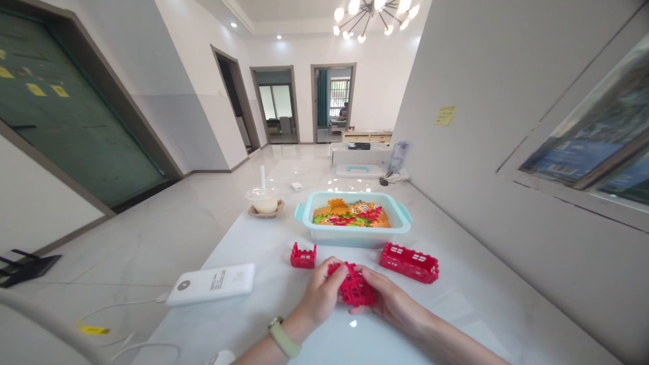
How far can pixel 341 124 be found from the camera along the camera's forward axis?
4.912 meters

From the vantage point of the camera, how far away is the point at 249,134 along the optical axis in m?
3.771

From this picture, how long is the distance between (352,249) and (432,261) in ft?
0.555

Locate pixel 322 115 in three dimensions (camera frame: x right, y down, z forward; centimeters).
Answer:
(-9.2, -354.5, 642.9)

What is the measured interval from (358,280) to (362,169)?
736 mm

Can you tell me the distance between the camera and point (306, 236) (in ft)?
1.523

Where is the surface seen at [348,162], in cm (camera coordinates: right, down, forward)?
(14.8, -16.4, 99.6)

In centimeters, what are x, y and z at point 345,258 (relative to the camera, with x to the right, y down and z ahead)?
(5.0, 24.4, 39.0)

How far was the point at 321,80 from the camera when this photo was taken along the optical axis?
579.8 centimetres

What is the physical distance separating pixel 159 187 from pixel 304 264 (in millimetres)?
3328

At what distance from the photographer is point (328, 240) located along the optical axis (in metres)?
0.415

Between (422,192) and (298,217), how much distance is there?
55.7 centimetres

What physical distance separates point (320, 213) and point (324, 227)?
0.118 metres

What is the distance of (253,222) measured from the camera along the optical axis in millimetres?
503

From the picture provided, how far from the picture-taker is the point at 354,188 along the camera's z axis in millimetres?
3932

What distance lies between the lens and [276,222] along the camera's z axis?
0.511 metres

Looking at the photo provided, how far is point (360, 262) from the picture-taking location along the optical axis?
383mm
